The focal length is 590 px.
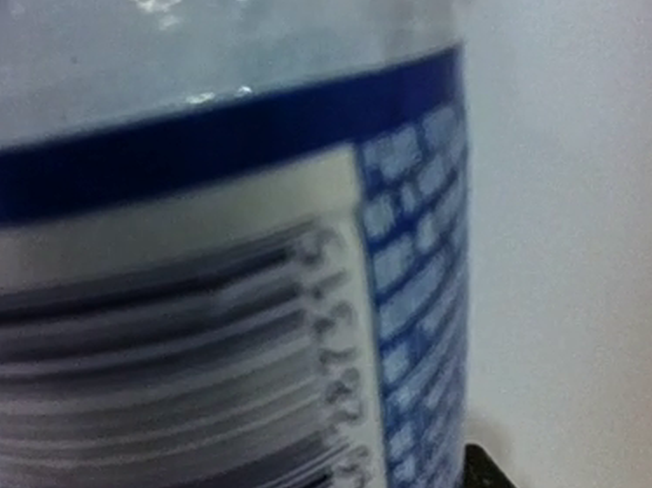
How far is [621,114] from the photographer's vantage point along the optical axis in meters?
0.186

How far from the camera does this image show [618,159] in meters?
0.183

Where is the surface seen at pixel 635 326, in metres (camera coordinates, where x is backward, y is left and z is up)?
(-0.168, -0.096, -0.028)

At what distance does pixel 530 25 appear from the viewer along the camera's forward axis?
212 millimetres

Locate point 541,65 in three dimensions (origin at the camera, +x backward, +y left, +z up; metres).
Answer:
(-0.206, -0.081, 0.066)

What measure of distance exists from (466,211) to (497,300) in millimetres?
37

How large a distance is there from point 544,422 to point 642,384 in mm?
33

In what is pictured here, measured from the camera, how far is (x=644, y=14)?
0.618 ft

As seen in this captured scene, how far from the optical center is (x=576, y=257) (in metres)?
0.184

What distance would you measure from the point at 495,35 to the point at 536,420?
5.73 inches

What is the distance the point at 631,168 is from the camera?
0.180 metres

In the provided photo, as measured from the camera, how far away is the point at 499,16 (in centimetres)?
22.1

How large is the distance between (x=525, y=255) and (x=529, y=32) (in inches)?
3.50

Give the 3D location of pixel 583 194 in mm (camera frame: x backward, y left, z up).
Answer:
(-187, -87, 15)

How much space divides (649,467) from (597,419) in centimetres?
2.3

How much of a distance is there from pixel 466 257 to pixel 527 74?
0.073 meters

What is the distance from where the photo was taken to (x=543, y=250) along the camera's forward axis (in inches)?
7.49

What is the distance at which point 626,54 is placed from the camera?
0.620ft
